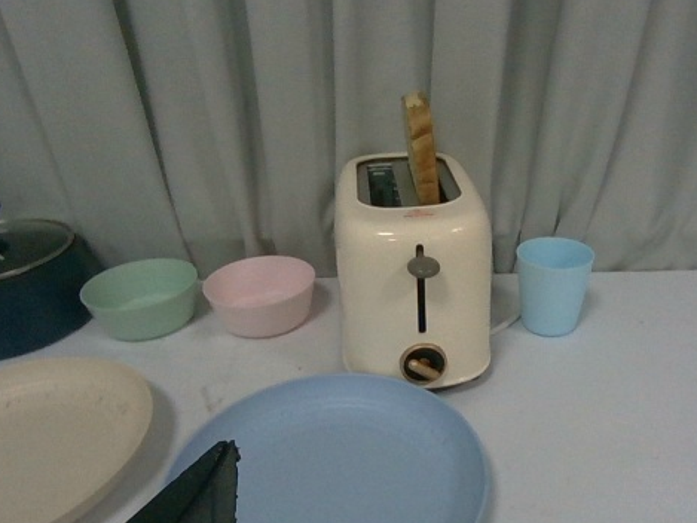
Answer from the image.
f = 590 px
> In the direction the gripper is pointing, how far off is the toaster at <415, 283> (inches)?
13.4 inches
